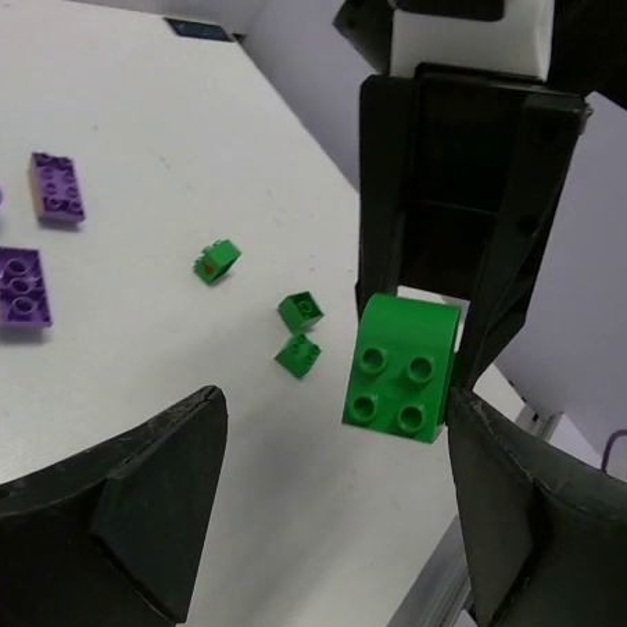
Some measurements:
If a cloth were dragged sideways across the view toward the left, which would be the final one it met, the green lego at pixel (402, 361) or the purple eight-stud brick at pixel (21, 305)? The purple eight-stud brick
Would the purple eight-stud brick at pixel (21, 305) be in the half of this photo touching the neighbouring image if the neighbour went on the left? Yes
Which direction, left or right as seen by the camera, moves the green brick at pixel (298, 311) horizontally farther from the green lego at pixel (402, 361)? Left
